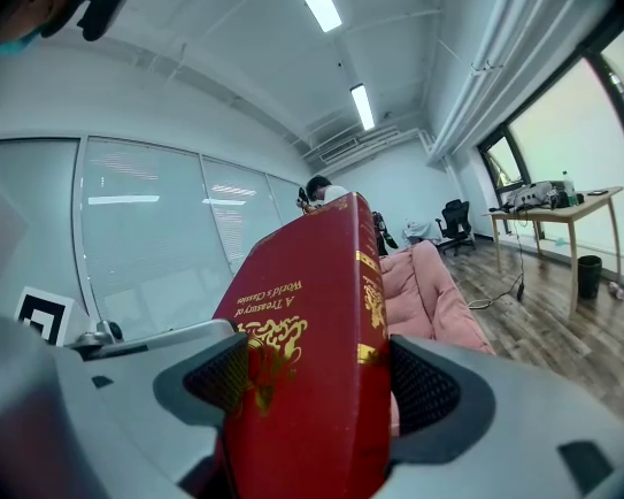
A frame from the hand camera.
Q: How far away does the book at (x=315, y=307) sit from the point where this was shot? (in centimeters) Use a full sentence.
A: Looking through the camera, the book at (x=315, y=307) is about 8.8 cm away.
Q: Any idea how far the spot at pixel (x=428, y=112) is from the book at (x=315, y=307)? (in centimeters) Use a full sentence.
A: Going straight from the spot at pixel (x=428, y=112) to the book at (x=315, y=307) covers 431.4 cm.
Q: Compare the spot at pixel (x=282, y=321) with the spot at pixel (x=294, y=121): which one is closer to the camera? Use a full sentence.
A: Of the spot at pixel (x=294, y=121) and the spot at pixel (x=282, y=321), the one nearer the lens is the spot at pixel (x=282, y=321).
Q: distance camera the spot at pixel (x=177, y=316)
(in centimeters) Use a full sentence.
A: Relative to the camera, the spot at pixel (x=177, y=316) sits at a depth of 101.2 cm.
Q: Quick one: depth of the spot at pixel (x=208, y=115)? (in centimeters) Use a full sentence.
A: The spot at pixel (x=208, y=115) has a depth from the camera of 172.7 cm.
